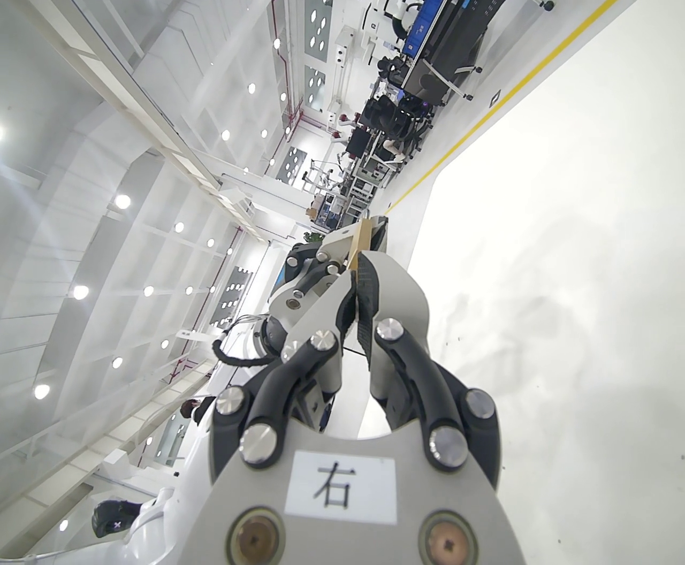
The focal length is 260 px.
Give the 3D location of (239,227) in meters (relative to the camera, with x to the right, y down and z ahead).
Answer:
(-3.001, -1.131, 6.730)

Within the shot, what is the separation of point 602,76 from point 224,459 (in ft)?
1.273

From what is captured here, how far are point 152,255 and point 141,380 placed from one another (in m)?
2.671

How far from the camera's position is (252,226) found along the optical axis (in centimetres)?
643.9

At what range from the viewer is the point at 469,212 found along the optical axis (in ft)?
1.250

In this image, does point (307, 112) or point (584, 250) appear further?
point (307, 112)

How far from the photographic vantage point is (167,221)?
14.521ft

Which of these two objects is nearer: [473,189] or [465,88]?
[473,189]

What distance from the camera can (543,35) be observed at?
65.73 inches

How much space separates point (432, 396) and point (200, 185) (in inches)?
232.16

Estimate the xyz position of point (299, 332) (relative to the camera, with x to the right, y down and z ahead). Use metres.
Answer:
(-0.018, 0.023, 0.091)

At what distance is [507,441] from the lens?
0.197 m

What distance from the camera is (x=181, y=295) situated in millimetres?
5483

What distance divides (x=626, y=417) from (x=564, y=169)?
0.213 metres

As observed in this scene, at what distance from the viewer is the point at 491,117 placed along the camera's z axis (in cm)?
205.6

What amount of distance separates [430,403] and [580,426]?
161mm

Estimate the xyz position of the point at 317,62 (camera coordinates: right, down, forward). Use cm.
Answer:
(-90.9, -526.6, 629.9)

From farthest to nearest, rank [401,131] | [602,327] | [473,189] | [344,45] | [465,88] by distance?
[344,45], [401,131], [465,88], [473,189], [602,327]

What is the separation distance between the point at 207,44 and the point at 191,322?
18.624ft

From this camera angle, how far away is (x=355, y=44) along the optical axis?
18.089ft

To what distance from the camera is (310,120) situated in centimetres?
683.5

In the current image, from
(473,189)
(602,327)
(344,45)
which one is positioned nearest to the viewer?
(602,327)

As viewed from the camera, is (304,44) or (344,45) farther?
(304,44)
